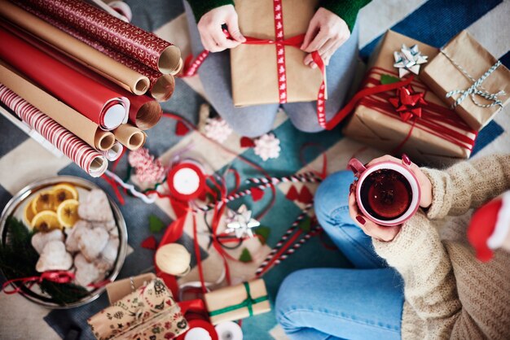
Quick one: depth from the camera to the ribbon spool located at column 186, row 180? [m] Around 1.062 m.
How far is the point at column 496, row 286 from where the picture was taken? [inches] Around 28.8 in.
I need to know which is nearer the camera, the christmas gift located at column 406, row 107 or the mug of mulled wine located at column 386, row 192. The mug of mulled wine.
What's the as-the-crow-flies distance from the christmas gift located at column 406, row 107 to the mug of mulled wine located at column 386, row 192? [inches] Around 10.7 in.
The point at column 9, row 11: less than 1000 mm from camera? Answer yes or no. Yes.
